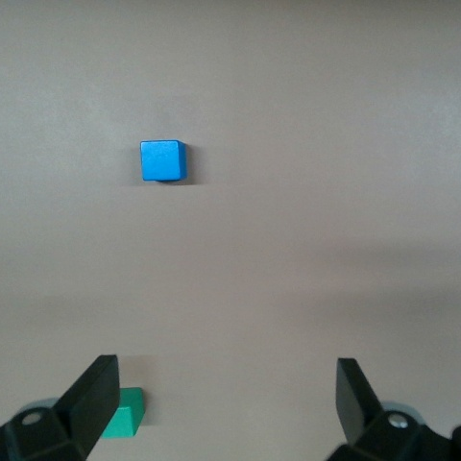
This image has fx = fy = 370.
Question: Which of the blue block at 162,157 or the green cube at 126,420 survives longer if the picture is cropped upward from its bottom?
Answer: the blue block

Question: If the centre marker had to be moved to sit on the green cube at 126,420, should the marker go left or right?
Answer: left

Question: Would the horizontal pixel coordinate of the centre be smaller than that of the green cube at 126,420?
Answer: no

